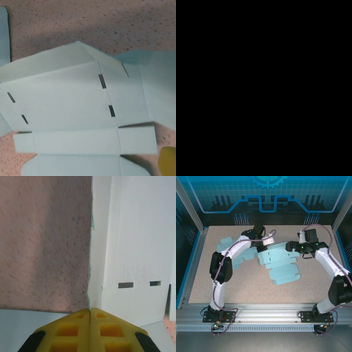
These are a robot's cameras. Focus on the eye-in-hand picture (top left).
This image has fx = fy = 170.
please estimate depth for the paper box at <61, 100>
23.3 cm
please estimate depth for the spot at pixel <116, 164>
24.8 cm
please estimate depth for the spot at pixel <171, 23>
26.9 cm
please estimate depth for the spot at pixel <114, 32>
29.4 cm
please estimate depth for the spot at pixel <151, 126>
23.6 cm
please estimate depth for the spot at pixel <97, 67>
19.7 cm
